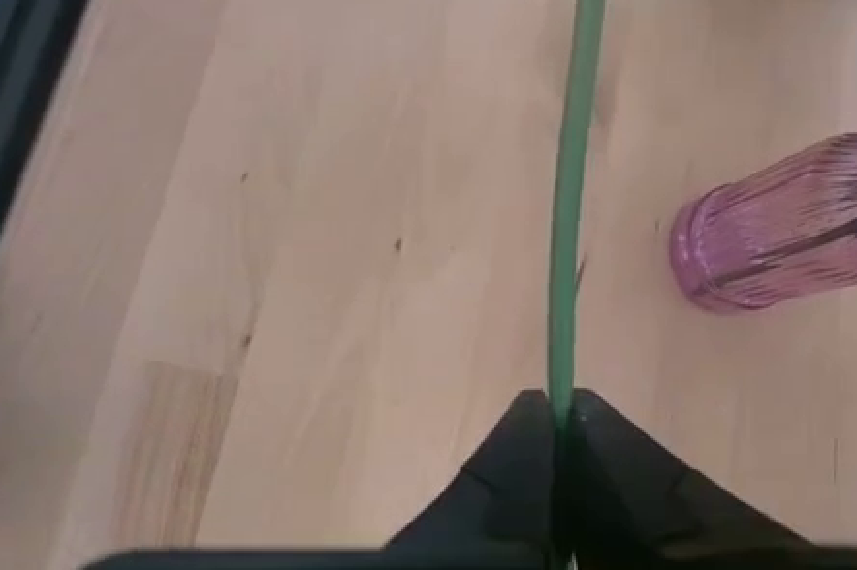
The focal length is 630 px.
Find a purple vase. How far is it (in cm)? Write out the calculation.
Position in the image: (803, 231)
Endpoints: (814, 145), (849, 284)
Apparent size = sqrt((849 - 814)^2 + (284 - 145)^2) = 143 px
Physical size ≈ 5.8 cm
Depth = focal length * physical size / apparent size = 630 * 5.8 / 143 = 25.6 cm
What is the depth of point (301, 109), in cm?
26.9
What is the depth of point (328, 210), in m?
0.267
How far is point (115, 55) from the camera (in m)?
0.249
